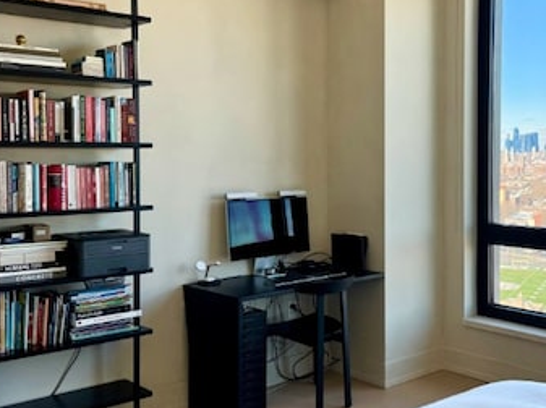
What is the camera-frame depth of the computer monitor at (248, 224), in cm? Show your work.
Opposite edges: (249, 195), (249, 259)
Real span across the line of sight ≈ 36.6 cm
Span in pixels = 259 - 195 = 64 px
Focal length ≈ 690 px
Distance from the camera = focal length * real span / span in pixels = 690 * 36.6 / 64 = 394.6 cm
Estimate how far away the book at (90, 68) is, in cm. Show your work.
Opposite edges: (72, 65), (105, 67)
Real span across the line of sight ≈ 15.5 cm
Span in pixels = sqrt((105 - 72)^2 + (67 - 65)^2) = 33 px
Distance from the camera = focal length * real span / span in pixels = 690 * 15.5 / 33 = 324.1 cm
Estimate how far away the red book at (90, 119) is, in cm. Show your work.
Opposite edges: (88, 96), (88, 143)
Real span across the line of sight ≈ 21.8 cm
Span in pixels = 143 - 96 = 47 px
Distance from the camera = focal length * real span / span in pixels = 690 * 21.8 / 47 = 320.0 cm
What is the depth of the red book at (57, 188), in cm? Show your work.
Opposite edges: (56, 164), (57, 211)
Real span across the line of sight ≈ 21.4 cm
Span in pixels = sqrt((57 - 56)^2 + (211 - 164)^2) = 47 px
Distance from the camera = focal length * real span / span in pixels = 690 * 21.4 / 47 = 314.2 cm
